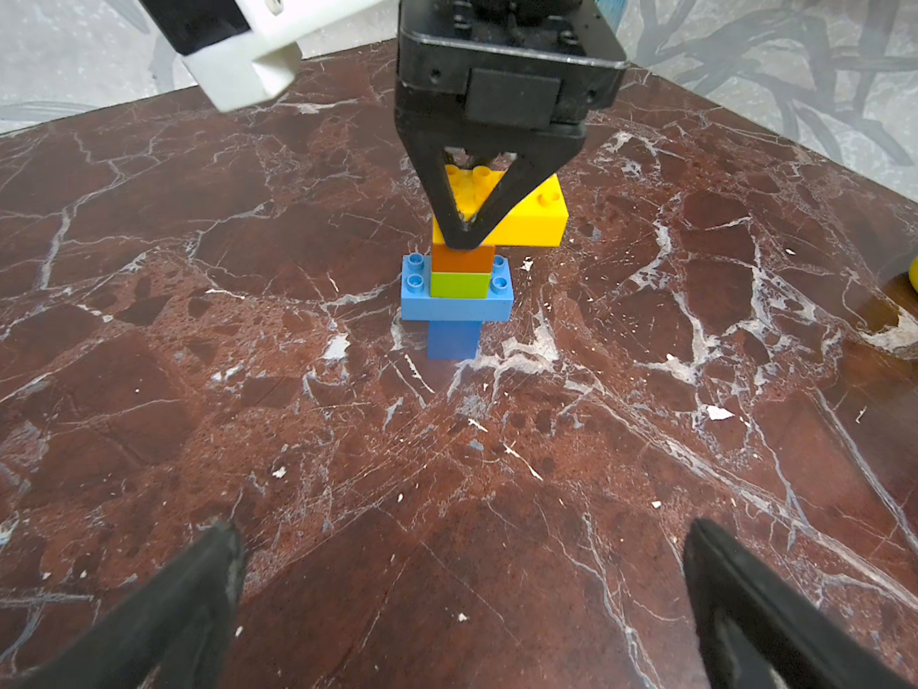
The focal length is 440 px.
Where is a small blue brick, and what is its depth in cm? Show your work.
Location: (454, 338)
Edge pixels: (427, 340), (479, 340)
Size in pixels = 479 − 427 = 52 px
True size ≈ 3.3 cm
Distance from the camera = focal length × true size / size in pixels = 440 × 3.3 / 52 = 27.9 cm
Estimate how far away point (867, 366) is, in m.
0.318
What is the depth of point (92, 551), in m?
0.205
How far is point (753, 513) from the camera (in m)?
0.244
